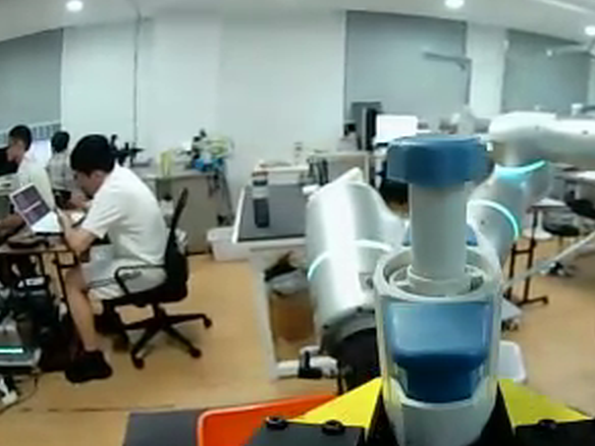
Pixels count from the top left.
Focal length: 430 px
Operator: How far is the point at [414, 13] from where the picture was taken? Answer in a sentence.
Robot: The camera sees the point at [414, 13] at a depth of 5.01 m.
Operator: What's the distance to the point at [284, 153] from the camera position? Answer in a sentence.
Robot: From the look of it, the point at [284, 153] is 5.38 m from the camera.
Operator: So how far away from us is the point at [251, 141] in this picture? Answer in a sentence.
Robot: The point at [251, 141] has a depth from the camera of 5.26 m.
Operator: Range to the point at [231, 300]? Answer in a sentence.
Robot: The depth at the point at [231, 300] is 3.03 m.
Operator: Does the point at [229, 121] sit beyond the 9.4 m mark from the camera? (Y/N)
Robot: N.
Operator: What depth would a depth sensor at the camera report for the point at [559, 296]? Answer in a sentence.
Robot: Looking through the camera, the point at [559, 296] is about 2.64 m away.
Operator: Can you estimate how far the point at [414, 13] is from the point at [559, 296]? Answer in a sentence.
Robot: The 3D distance between the point at [559, 296] and the point at [414, 13] comes to 4.08 m.
